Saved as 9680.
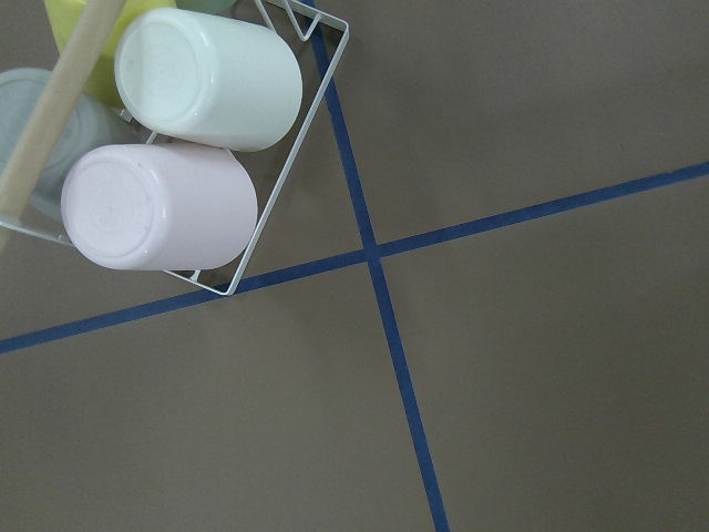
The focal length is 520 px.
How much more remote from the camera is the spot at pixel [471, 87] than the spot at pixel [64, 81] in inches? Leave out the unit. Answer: 6.8
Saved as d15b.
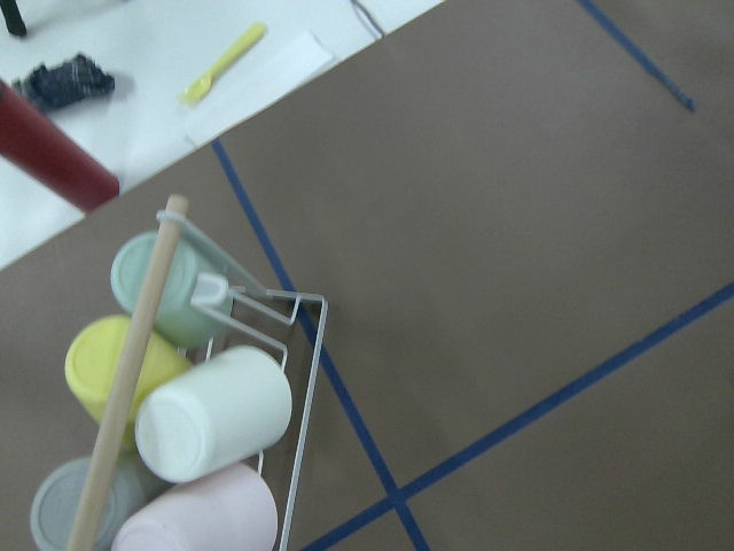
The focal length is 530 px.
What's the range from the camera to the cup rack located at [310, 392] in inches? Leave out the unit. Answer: 18.5
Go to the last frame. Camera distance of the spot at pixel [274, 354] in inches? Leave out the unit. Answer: 19.2
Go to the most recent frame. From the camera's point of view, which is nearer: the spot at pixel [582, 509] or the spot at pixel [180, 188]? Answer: spot at pixel [582, 509]
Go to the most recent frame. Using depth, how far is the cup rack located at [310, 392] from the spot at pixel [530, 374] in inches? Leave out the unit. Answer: 7.4
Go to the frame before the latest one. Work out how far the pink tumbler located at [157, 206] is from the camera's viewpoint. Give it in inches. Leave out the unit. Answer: 9.2
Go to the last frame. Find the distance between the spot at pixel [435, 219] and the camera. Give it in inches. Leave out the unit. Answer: 19.8
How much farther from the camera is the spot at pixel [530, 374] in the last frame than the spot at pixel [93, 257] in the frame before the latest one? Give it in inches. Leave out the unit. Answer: 8.0
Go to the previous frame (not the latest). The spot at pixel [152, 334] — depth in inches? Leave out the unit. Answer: 15.4
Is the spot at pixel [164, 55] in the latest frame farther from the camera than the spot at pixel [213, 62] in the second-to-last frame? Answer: yep
